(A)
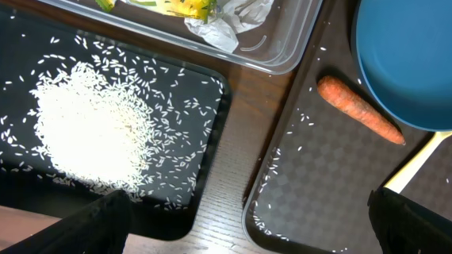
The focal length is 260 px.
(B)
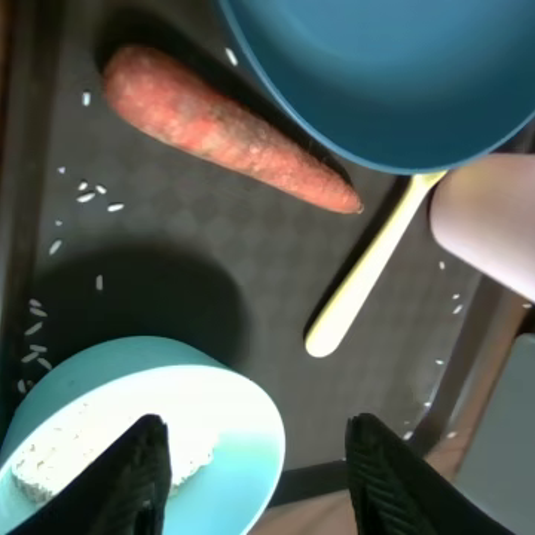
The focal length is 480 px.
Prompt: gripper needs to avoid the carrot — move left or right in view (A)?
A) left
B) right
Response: A

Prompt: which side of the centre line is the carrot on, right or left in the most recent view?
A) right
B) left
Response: B

